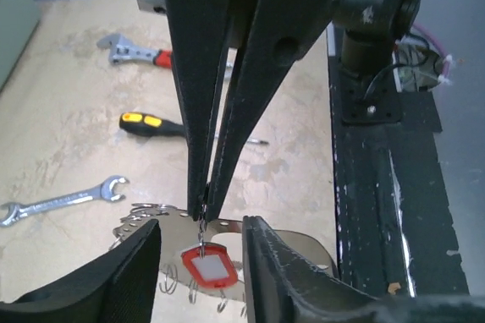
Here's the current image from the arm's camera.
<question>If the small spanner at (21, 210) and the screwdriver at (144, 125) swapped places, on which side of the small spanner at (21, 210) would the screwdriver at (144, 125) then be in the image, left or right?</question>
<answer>Left.</answer>
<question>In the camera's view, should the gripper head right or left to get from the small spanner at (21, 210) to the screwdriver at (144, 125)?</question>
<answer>Right.</answer>
